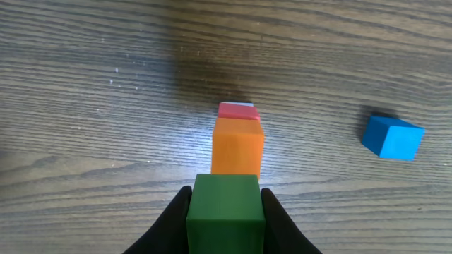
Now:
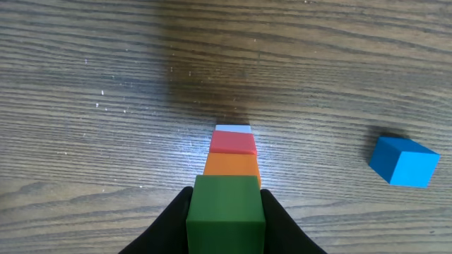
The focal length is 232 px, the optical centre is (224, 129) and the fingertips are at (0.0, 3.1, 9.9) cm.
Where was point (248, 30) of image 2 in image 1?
[252, 14]
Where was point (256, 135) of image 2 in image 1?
[258, 112]
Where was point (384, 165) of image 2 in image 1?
[374, 141]
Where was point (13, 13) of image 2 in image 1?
out of view
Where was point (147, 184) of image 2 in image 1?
[154, 159]
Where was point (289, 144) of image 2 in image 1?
[288, 122]
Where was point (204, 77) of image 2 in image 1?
[211, 57]
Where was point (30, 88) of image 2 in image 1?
[49, 65]
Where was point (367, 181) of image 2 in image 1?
[360, 159]
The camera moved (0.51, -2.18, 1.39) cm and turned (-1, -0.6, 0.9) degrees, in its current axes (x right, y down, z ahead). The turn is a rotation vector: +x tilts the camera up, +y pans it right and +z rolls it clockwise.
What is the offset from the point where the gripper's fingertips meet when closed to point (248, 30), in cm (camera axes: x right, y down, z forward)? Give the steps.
Same point in image 1: (252, 14)
Lens distortion: small
Corrected for the turn = (252, 14) rotated by (1, 0.6, -0.9) degrees = (253, 8)
Shift in y = 8 - 30 = -22 px
Pixels from centre = 8 - 129 = -121 px
Depth = (focal length · move down - pixels from centre · move ahead) / shift = (232 · (-2.18) - (-121) · 1.39) / (-22) = (-505.76 - (-168.19)) / (-22) = -337.57 / (-22) = 15.3 cm
Right of the camera = (x - centre x) · depth / focal length = (248 - 224) · 15.3 / 232 = 1.6 cm
Down from the camera = (y - centre y) · depth / focal length = (30 - 129) · 15.3 / 232 = -6.5 cm
Offset = (right, down, depth) - fingertips = (1.6, -6.5, 15.3) - (0.0, 3.1, 9.9) = (1.6, -9.6, 5.4) cm
Between the fingers? no
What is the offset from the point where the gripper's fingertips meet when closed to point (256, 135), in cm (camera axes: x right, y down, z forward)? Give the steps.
Same point in image 1: (258, 112)
Lens distortion: small
Corrected for the turn = (258, 112) rotated by (1, 0.6, -0.9) degrees = (260, 107)
Shift in y = 107 - 135 = -28 px
Pixels from centre = 107 - 129 = -22 px
Depth = (focal length · move down - pixels from centre · move ahead) / shift = (232 · (-2.18) - (-22) · 1.39) / (-28) = (-505.76 - (-30.58)) / (-28) = -475.18 / (-28) = 17.0 cm
Right of the camera = (x - centre x) · depth / focal length = (256 - 224) · 17.0 / 232 = 2.3 cm
Down from the camera = (y - centre y) · depth / focal length = (135 - 129) · 17.0 / 232 = 0.4 cm
Offset = (right, down, depth) - fingertips = (2.3, 0.4, 17.0) - (0.0, 3.1, 9.9) = (2.3, -2.7, 7.1) cm
Between the fingers? no
